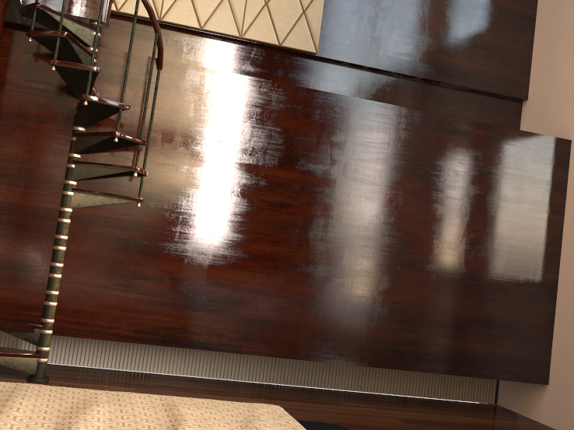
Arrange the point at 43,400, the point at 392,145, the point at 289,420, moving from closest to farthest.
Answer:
1. the point at 43,400
2. the point at 289,420
3. the point at 392,145

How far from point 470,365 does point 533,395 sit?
0.68 meters

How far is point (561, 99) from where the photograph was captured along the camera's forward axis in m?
5.33

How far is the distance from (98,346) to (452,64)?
3474 mm

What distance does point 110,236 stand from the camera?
4.21 m

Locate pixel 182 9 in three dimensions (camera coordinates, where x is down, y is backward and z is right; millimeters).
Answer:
(-1489, -4923, -759)

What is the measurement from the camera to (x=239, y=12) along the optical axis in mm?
5044

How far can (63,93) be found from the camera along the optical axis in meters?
4.15

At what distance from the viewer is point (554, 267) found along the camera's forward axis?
509 centimetres

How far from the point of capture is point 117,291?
13.8 feet

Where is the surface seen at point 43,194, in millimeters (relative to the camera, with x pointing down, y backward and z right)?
(-127, -4110, -1472)

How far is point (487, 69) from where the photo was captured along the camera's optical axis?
18.5 ft

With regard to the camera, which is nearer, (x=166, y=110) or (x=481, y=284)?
(x=166, y=110)

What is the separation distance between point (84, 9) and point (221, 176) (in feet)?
4.36

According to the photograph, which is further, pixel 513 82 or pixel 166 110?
pixel 513 82

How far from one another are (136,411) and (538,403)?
3802 millimetres

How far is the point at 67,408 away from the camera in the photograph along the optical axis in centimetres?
211

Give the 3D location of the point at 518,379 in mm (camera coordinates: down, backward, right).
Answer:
(1155, -4982, 1629)

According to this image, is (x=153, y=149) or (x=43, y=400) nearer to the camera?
(x=43, y=400)

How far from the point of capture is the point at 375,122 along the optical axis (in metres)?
4.72

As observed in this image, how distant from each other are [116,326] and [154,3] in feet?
7.58

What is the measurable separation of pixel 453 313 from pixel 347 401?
3.12ft

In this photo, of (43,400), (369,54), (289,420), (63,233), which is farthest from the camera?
(369,54)
